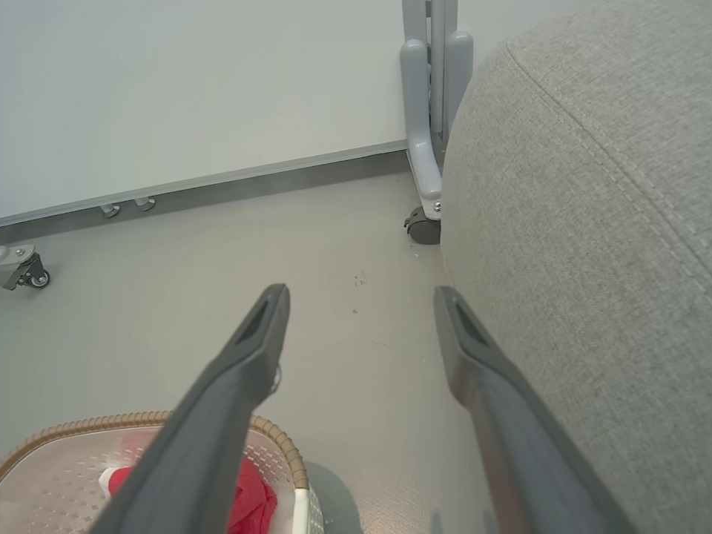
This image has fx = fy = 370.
The segment joining the surface at 96,335 and the surface at 509,474 has a length of 69.2 cm.
The surface at 363,414 and the surface at 53,127 are 69.3 cm apart.
Comparing the surface at 302,163 with the surface at 455,504, the nearer to the camera is the surface at 455,504.
Weighing the surface at 509,474 against the surface at 96,335 for camera distance, the nearer is the surface at 509,474.
Taking depth into account, the surface at 302,163 and the surface at 29,72 are 44.7 cm apart.
Of the surface at 53,127 and the surface at 363,414, the camera is closer to the surface at 363,414.
The surface at 29,72 sits 52.9 cm from the camera.
